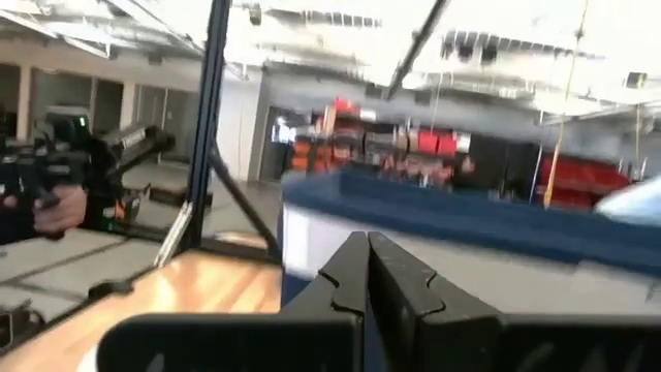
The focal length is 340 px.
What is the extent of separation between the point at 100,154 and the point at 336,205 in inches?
31.06

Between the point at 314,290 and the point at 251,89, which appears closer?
the point at 314,290

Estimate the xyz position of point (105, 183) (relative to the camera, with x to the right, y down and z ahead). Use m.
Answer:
(-0.511, -0.008, 0.748)

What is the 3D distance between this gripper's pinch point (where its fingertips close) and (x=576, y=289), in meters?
0.091

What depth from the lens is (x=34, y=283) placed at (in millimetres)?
1997

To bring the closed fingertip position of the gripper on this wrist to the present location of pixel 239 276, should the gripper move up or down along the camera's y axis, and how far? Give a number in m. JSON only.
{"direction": "down", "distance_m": 0.159}

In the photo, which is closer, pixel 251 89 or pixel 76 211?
pixel 76 211

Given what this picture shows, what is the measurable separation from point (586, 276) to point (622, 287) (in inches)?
0.54

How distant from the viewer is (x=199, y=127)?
28.56 inches

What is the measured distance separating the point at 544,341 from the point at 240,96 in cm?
518.0

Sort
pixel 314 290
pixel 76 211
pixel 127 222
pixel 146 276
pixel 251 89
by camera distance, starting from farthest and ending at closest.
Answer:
pixel 251 89 > pixel 127 222 > pixel 76 211 > pixel 146 276 > pixel 314 290

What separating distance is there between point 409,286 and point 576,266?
0.101m

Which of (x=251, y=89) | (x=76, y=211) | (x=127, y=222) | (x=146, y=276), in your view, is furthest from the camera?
(x=251, y=89)

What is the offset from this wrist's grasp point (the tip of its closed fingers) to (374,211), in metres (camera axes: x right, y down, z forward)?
(0.007, -0.008, 0.029)

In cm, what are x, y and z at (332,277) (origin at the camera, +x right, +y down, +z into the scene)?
(0.0, 2.0, 7.2)

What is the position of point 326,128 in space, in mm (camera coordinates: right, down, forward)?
(-42, -465, 2667)

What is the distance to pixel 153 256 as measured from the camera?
2.266ft

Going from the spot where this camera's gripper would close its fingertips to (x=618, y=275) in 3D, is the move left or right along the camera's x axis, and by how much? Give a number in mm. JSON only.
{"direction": "right", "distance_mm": 100}

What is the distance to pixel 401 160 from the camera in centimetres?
214.6

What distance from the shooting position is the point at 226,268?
69.3cm

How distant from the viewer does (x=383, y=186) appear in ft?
1.226

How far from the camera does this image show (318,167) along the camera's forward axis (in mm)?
2486

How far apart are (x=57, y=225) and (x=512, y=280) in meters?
0.809

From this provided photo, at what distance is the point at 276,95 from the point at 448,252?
16.073ft

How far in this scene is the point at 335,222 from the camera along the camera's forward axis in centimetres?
14.2

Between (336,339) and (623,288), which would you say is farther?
(623,288)

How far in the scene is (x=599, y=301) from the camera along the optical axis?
0.130 metres
